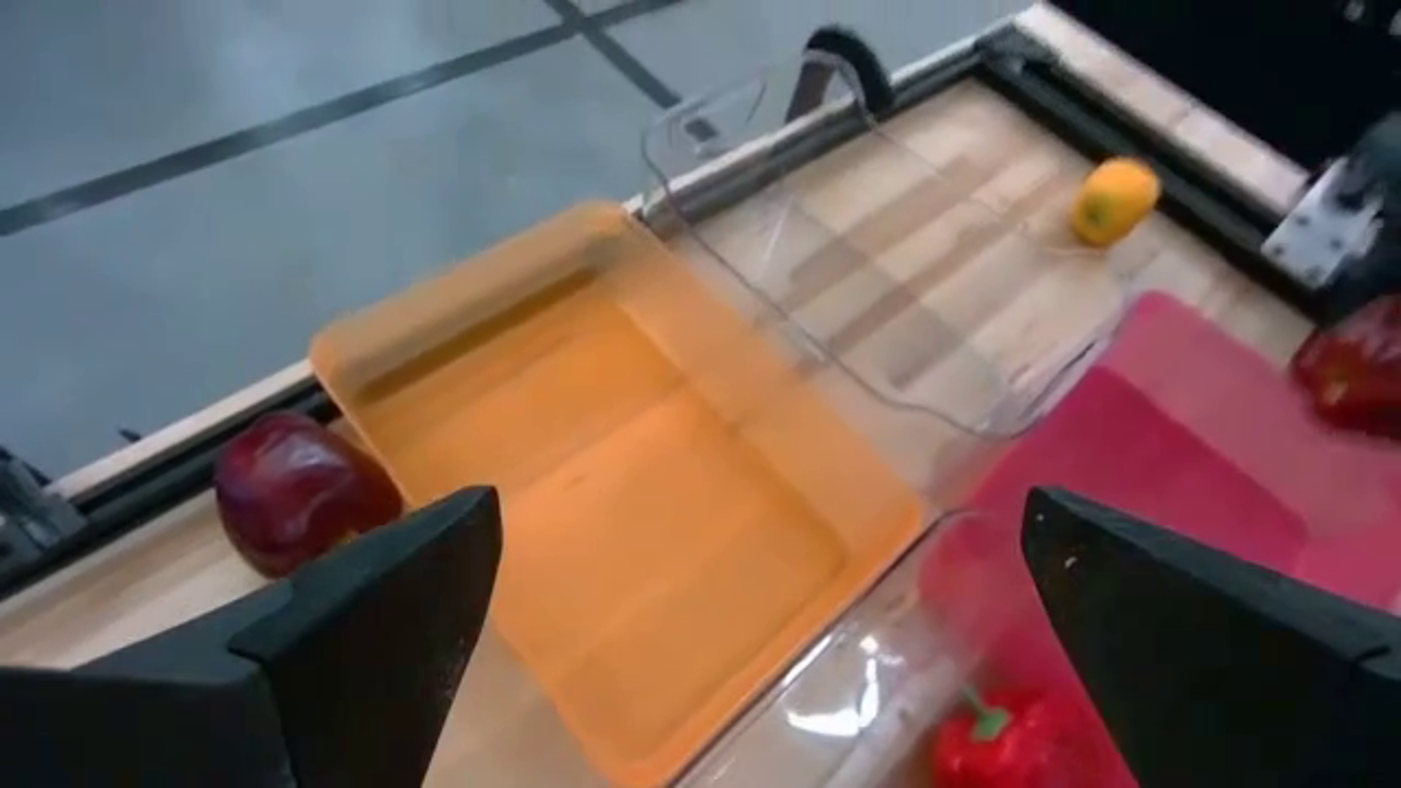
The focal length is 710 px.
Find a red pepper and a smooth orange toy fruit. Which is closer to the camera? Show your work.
Red pepper: at (1014, 743), depth: about 29.1 cm
Smooth orange toy fruit: at (1121, 189), depth: about 52.8 cm
Compare the depths: 29.1 < 52.8
Answer: red pepper
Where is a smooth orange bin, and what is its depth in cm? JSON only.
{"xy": [557, 375], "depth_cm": 41.8}
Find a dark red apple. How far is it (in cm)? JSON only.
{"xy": [303, 491], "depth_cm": 29.8}
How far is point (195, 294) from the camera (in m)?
1.380
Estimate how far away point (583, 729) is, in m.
0.324
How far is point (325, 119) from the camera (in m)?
1.677
